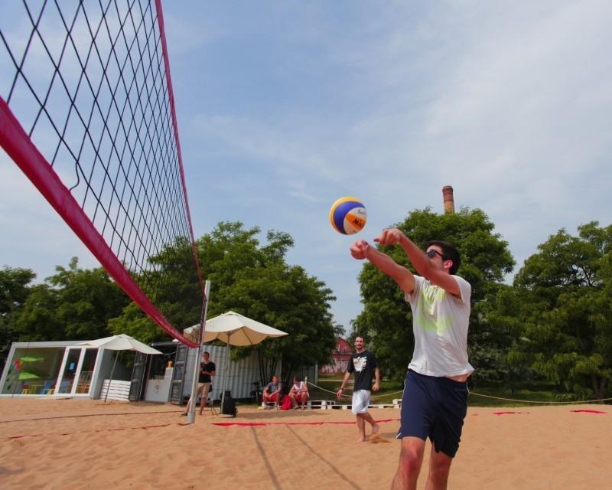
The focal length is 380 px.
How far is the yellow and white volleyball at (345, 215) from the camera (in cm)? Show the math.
Edge pixels: (347, 196), (347, 235)
Real size ≈ 24.5 cm
Size in the image = 235 - 196 = 39 px
Depth = focal length * real size / size in the image = 380 * 24.5 / 39 = 238.7 cm
